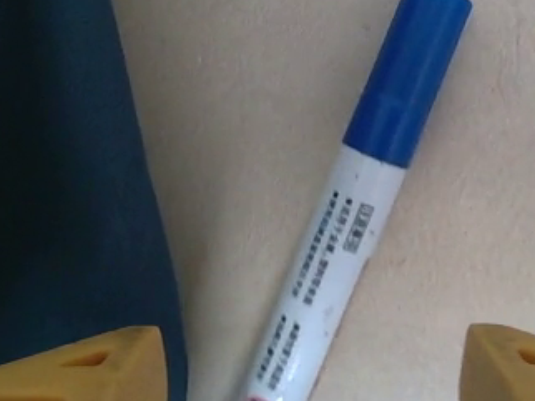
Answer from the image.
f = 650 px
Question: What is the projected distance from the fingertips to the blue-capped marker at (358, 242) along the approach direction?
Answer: about 0.032 m

